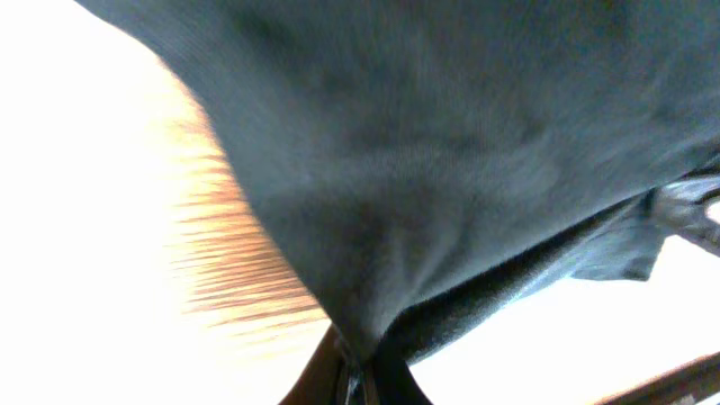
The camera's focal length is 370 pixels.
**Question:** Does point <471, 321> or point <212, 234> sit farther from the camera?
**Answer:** Point <471, 321>.

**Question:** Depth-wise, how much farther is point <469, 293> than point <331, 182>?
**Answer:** Roughly 34 mm.

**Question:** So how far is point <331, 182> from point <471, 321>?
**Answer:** Roughly 74 mm.

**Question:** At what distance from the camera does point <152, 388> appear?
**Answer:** Roughly 93 mm.

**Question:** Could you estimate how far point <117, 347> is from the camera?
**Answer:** Roughly 81 mm.

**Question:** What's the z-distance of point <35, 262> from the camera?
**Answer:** Roughly 63 mm.

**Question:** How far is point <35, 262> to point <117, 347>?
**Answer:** Roughly 28 mm.

